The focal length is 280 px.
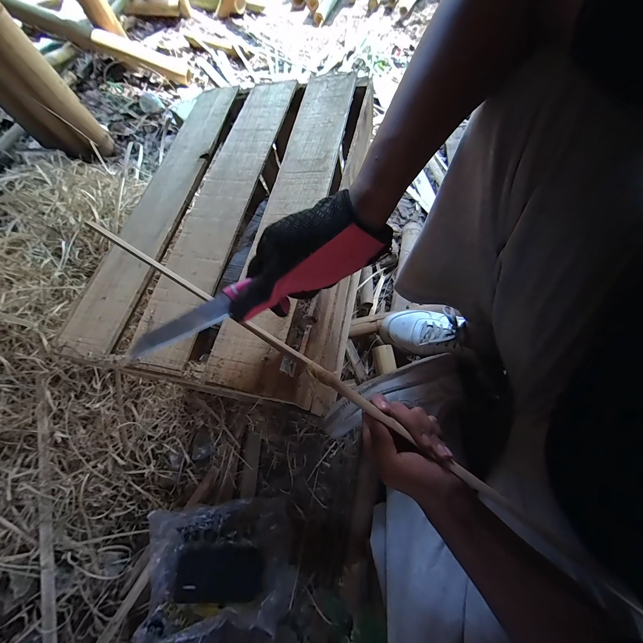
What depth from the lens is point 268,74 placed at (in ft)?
4.087

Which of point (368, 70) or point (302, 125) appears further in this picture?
point (368, 70)

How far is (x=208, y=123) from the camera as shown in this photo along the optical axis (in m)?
0.534

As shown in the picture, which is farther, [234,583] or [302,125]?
[234,583]

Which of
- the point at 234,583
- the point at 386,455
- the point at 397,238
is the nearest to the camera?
the point at 386,455

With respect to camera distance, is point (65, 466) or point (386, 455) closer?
point (386, 455)

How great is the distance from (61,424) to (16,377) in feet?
0.525

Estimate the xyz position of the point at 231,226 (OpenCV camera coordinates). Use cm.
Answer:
(-13.5, -14.3, 41.6)

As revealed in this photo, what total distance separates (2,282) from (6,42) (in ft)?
2.158

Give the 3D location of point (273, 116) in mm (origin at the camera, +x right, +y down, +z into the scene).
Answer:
(-88, -376, 507)

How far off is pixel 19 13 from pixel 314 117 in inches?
57.48

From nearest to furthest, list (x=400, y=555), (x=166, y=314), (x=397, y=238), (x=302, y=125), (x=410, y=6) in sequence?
(x=166, y=314), (x=400, y=555), (x=302, y=125), (x=397, y=238), (x=410, y=6)

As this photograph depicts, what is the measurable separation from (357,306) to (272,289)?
0.544 m

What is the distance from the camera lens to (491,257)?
0.331m

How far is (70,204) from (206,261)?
29.83 inches

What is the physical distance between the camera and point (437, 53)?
0.224 meters

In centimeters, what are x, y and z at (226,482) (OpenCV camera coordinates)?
(-21.1, 35.9, 61.6)

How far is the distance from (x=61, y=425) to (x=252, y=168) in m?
0.719

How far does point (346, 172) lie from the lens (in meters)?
0.434

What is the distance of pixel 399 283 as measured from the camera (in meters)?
0.479

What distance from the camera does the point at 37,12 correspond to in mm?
1026

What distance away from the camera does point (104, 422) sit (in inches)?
25.56

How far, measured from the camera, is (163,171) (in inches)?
19.85
